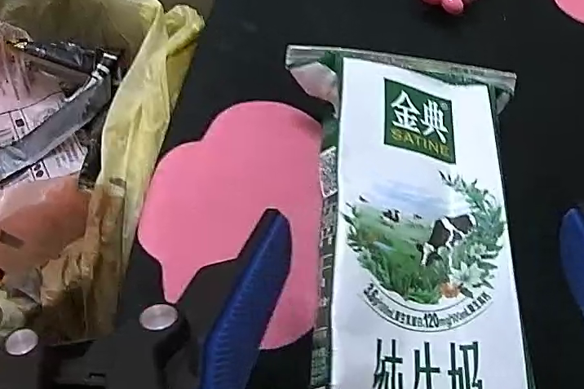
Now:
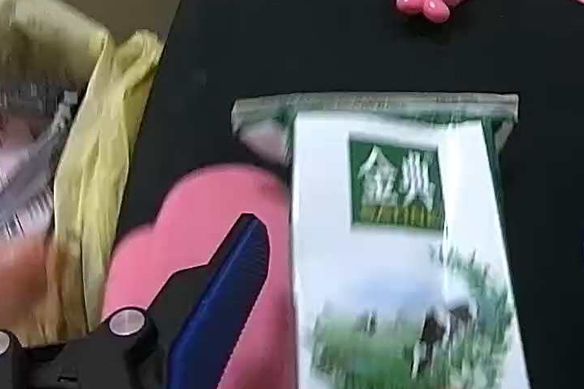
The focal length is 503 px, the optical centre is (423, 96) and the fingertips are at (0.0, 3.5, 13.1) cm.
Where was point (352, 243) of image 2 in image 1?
[383, 154]
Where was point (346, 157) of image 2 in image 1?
[382, 92]
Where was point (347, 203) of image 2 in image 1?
[381, 125]
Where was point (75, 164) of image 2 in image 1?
[122, 115]
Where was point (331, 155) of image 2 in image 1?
[370, 88]
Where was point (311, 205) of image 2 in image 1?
[353, 121]
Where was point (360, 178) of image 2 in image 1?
[392, 109]
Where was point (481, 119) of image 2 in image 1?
[487, 85]
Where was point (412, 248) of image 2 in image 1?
[428, 168]
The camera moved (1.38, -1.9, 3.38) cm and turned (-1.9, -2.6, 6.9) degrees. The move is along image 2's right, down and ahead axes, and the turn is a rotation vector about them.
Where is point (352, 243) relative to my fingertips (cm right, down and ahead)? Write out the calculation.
Match in image 1: (383, 154)
Lens distortion: small
Without the rotation = (383, 154) rotated by (1.9, 2.6, -6.9) degrees = (412, 140)
Parallax in y = 140 - 243 = -103 px
Pixels from centre = 140 - 96 = 44 px
Depth = (focal length * move down - pixels from centre * move ahead) / parallax = (503 * (-1.9) - 44 * 3.38) / (-103) = (-955.7 - 148.72) / (-103) = -1104.42 / (-103) = 10.7 cm
Right of the camera: about -1.6 cm
Down from the camera: about 3.3 cm
Offset = (right, down, depth) - fingertips = (-1.6, 3.3, 10.7) - (0.0, 3.5, 13.1) = (-1.6, -0.2, -2.4) cm
Between the fingers? yes
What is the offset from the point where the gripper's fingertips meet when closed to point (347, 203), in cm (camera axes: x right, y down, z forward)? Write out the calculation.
Match in image 1: (381, 125)
Lens distortion: small
Without the rotation = (381, 125) rotated by (1.9, 2.6, -6.9) degrees = (407, 112)
Parallax in y = 112 - 203 = -91 px
Pixels from centre = 112 - 96 = 16 px
Depth = (focal length * move down - pixels from centre * move ahead) / parallax = (503 * (-1.9) - 16 * 3.38) / (-91) = (-955.7 - 54.08) / (-91) = -1009.78 / (-91) = 11.1 cm
Right of the camera = (x - centre x) * depth / focal length = (347 - 423) * 11.1 / 503 = -1.7 cm
Down from the camera = (y - centre y) * depth / focal length = (203 - 96) * 11.1 / 503 = 2.4 cm
Offset = (right, down, depth) - fingertips = (-1.7, 2.4, 11.1) - (0.0, 3.5, 13.1) = (-1.7, -1.1, -2.0) cm
Between the fingers? maybe
